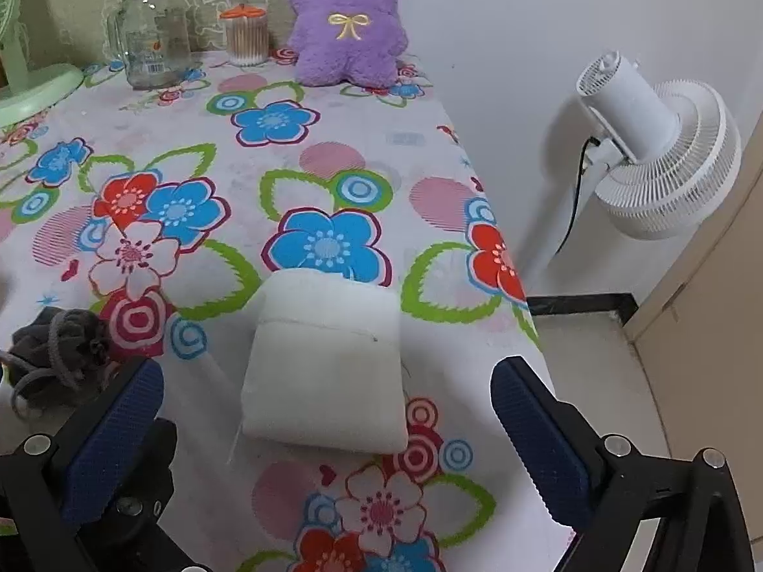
Is the horizontal gap from the white fan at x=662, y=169 to the right edge bigger than half the image width?
1. yes
2. no
=> 2
If the white fan were pushed sideways toward the image's nearest edge, would it go left or right?
1. right
2. left
=> 1
